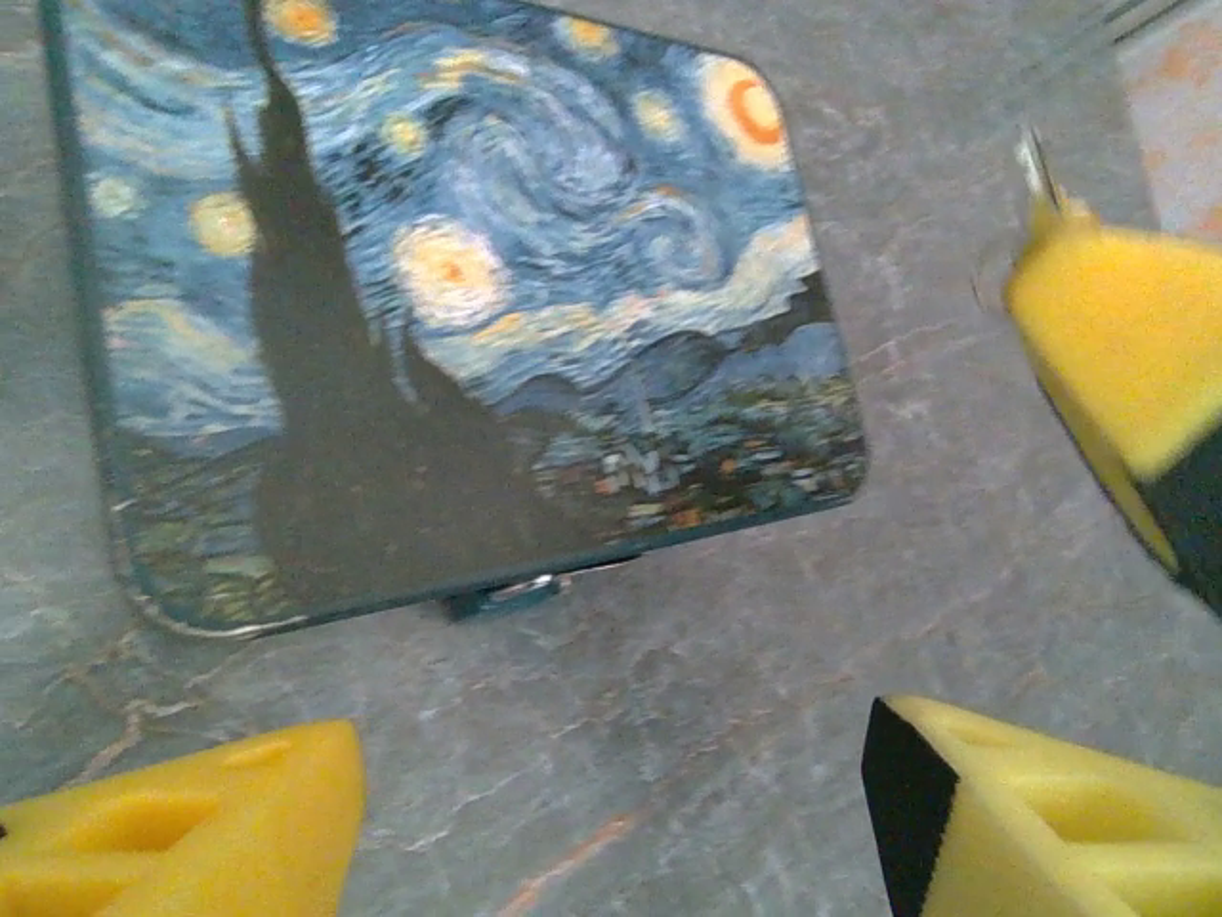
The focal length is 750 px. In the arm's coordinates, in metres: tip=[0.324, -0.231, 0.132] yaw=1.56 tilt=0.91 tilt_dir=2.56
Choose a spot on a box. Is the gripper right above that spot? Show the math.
Box: at (440, 306)
Going straight down, the gripper lands at: (346, 707)
Offset right in the image ≈ -0.010 m, after correcting for the viewing angle (in raw pixels, the point is right of the landing spot)
Offset up in the image ≈ 0.076 m
Image right, in the arm's axes = (cos(yaw), sin(yaw)) = (cos(1.56), sin(1.56)) = (0.011, 1.000)
Image up, in the arm's axes = (-sin(yaw), cos(yaw)) = (-1.000, 0.011)
Move = offset right × image right + offset up × image up = -0.010 × (0.011, 1.000) + 0.076 × (-1.000, 0.011) = (-0.076, -0.009) m
New position = tip + move = (0.324, -0.231) + (-0.076, -0.009) = (0.248, -0.240) m
Distance to move = √((-0.076)² + (-0.009)²) = 0.077 m
Lined up (within 0.02 m)? 0.077 ≥ 0.02, so no
